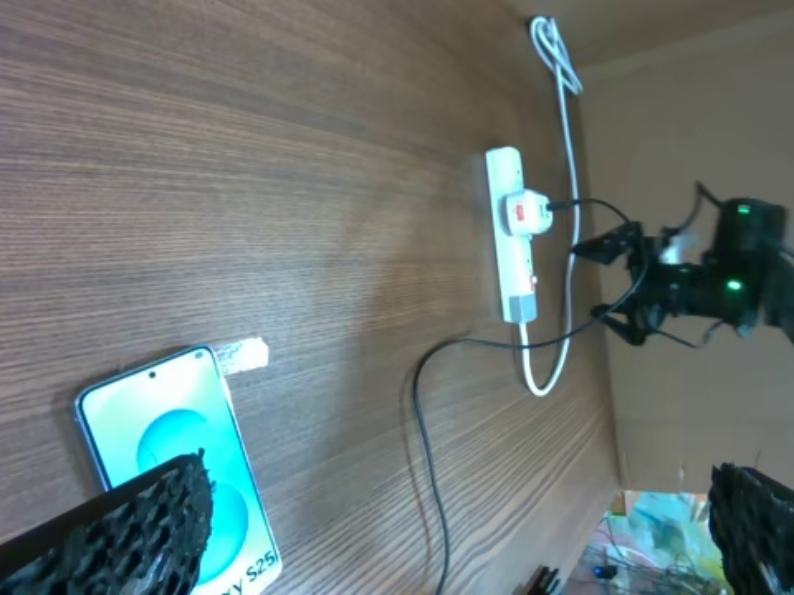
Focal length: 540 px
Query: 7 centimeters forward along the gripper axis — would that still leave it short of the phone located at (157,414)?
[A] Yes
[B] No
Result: A
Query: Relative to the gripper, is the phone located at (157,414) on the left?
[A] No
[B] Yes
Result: B
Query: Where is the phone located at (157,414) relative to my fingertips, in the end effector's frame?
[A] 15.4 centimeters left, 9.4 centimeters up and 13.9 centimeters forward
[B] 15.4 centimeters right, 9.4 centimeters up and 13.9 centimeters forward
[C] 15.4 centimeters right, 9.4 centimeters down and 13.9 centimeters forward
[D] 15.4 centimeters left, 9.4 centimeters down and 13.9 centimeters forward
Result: D
